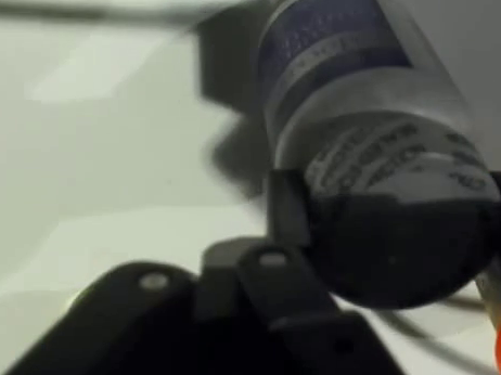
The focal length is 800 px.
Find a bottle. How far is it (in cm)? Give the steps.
Position in the image: (367, 117)
Edges: (289, 169), (464, 104)
Size in the image = √((464 − 289)² + (169 − 104)²) = 187 px
Real size ≈ 3.8 cm
Depth = focal length × real size / size in the image = 800 × 3.8 / 187 = 16.3 cm
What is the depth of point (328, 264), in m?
0.153
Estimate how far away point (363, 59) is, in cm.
17.0
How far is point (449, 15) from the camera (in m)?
0.231
